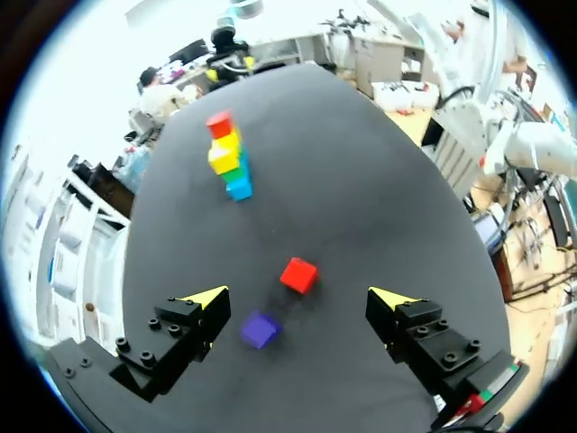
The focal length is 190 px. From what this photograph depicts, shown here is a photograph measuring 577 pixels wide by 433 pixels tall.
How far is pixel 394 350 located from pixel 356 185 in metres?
0.250

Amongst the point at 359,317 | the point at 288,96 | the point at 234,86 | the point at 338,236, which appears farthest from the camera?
the point at 234,86

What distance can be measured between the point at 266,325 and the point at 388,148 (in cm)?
34.7

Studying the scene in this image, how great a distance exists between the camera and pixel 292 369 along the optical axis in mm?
177

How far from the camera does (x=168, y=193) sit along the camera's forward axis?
357 mm

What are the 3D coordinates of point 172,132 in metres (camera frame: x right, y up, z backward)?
(-0.453, 0.322, -0.526)

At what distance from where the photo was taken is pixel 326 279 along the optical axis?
22.5 centimetres

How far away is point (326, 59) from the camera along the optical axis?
2.038m

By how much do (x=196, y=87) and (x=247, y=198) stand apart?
2.446m

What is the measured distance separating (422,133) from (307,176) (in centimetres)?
177.3

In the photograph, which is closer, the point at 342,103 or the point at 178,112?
the point at 342,103

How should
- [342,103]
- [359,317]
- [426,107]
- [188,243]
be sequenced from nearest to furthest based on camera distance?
[359,317]
[188,243]
[342,103]
[426,107]

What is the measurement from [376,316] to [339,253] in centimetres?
14.9

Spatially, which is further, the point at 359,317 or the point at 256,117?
the point at 256,117

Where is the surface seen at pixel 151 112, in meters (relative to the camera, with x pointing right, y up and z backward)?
(-1.535, 1.139, -1.295)

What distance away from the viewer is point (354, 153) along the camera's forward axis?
1.031ft

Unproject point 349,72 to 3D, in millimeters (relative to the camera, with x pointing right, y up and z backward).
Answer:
(773, 2203, -2110)

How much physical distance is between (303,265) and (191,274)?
18.1 cm

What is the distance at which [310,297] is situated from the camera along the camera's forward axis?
21.8 centimetres

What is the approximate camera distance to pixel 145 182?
407mm

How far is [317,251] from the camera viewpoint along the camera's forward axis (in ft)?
0.801

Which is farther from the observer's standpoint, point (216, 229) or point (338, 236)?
point (216, 229)

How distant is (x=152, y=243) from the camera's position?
29.9cm
